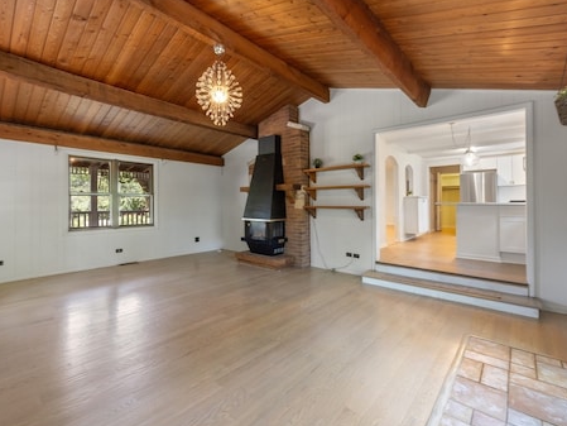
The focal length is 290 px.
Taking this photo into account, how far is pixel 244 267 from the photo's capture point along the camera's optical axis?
224 inches

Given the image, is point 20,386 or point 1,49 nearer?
point 20,386

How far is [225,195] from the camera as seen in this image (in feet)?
25.5

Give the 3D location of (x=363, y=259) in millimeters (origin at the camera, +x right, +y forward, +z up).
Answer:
(1357, 4980, -773)

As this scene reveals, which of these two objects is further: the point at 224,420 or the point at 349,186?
the point at 349,186

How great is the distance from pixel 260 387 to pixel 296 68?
12.8 feet

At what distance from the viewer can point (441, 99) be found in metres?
4.10

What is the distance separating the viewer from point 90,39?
10.7 feet

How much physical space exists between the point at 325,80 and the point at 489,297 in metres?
3.78

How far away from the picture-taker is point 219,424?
174 centimetres

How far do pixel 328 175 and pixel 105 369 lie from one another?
4249mm

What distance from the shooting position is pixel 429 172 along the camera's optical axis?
9.24 m

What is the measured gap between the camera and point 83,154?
18.5ft

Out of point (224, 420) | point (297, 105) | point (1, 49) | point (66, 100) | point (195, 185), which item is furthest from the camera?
point (195, 185)

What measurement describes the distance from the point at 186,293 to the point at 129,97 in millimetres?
2929

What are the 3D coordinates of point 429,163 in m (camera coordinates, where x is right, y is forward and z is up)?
(4.61, 9.06, 1.57)

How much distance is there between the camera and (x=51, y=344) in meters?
2.72

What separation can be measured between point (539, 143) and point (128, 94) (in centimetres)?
544

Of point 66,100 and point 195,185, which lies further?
point 195,185

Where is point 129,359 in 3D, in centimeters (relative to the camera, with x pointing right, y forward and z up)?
(-124, 246, -117)

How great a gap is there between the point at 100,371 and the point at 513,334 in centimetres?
360

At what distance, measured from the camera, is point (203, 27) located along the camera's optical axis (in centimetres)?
277

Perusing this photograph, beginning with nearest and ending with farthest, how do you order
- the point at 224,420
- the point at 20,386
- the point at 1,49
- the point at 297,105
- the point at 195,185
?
the point at 224,420 → the point at 20,386 → the point at 1,49 → the point at 297,105 → the point at 195,185
